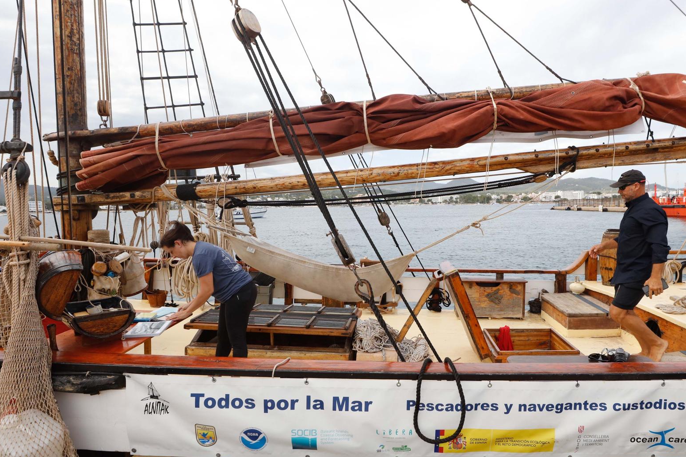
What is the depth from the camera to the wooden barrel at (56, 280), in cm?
232.4
